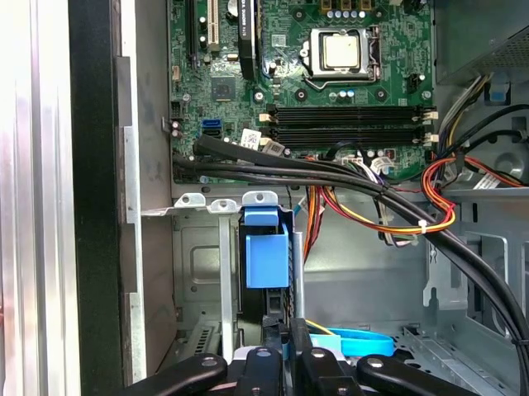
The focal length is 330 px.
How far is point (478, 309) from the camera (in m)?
0.310
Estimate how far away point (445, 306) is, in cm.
26.4
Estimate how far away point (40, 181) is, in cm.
31.0
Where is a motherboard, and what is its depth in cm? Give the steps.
Location: (294, 78)
Edge pixels: (171, 89), (432, 89)
Apparent size = 432 - 171 = 261 px
Actual size ≈ 24.4 cm
Depth = focal length × actual size / apparent size = 330 × 24.4 / 261 = 30.9 cm
